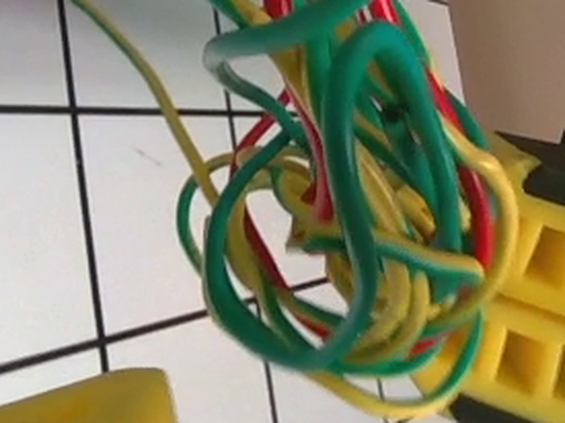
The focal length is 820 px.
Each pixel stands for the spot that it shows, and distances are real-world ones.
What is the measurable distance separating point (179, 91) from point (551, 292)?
299 millimetres

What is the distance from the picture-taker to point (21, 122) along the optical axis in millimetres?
349

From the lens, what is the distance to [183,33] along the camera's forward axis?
1.398 ft

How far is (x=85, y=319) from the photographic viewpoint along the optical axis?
36.2 centimetres

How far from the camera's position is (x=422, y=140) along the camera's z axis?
0.357 ft

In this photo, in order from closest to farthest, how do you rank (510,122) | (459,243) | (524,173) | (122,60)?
1. (459,243)
2. (524,173)
3. (122,60)
4. (510,122)

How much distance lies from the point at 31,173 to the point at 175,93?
0.093 m

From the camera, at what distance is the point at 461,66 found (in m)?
0.718

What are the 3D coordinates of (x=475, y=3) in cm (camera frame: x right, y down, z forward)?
(17.4, -18.9, 70.9)

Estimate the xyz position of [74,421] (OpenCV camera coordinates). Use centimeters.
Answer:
(-1.9, 2.0, 8.4)

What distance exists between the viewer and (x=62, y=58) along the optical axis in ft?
1.203

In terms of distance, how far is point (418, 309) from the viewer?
0.124 m

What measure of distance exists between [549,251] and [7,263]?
245 mm

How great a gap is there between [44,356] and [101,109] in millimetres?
109

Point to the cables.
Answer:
(337, 210)

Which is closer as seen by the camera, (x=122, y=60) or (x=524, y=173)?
(x=524, y=173)

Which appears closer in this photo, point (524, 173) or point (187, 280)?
point (524, 173)

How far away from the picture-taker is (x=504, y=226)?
0.409ft
